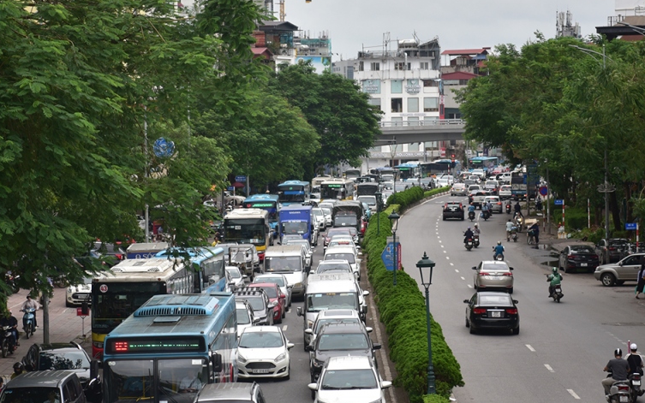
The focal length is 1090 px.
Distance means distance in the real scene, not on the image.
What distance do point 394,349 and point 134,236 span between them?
8767 millimetres

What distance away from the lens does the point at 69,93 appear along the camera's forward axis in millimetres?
21040

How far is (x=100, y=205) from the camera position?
2600 centimetres

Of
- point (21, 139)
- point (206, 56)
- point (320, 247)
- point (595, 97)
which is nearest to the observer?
point (21, 139)

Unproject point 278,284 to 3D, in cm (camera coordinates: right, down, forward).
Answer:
(-175, 333, 4351)

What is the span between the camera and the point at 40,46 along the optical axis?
70.2 feet

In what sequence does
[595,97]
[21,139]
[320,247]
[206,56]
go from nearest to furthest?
[21,139] < [206,56] < [595,97] < [320,247]

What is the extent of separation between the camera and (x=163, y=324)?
23290mm

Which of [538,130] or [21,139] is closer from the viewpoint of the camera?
[21,139]

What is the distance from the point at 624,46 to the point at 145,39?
49092 millimetres

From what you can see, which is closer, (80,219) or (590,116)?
(80,219)

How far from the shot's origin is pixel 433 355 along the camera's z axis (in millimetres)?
25639

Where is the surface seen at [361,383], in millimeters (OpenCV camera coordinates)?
(834, 3950, 23507)

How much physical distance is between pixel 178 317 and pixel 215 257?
54.9ft

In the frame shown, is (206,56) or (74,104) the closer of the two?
(74,104)

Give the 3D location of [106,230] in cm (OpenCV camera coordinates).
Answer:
(-583, 79, 2935)

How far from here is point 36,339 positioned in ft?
130

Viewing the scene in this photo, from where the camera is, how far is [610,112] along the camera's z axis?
153ft

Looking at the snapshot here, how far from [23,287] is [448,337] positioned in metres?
15.8

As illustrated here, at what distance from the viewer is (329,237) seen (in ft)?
211

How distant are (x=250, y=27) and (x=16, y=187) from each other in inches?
376

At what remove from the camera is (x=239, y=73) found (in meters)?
28.7

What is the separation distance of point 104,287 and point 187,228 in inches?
141
